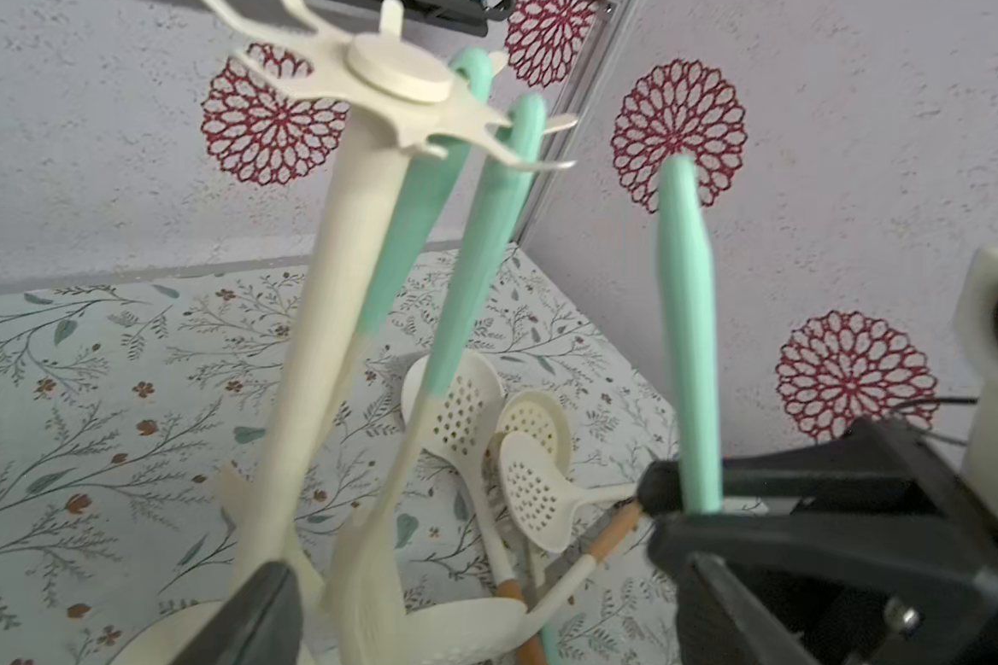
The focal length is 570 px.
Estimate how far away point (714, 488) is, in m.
0.160
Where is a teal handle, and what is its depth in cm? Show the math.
Position in the image: (683, 236)
Endpoints: (677, 154), (702, 512)
Apparent span = sqrt((702 - 677)^2 + (512 - 154)^2) = 359 px
Physical span ≈ 9.4 cm
Distance = focal length * physical span / apparent span = 570 * 9.4 / 359 = 14.9 cm
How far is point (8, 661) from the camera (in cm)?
33.9
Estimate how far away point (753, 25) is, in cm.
73.0
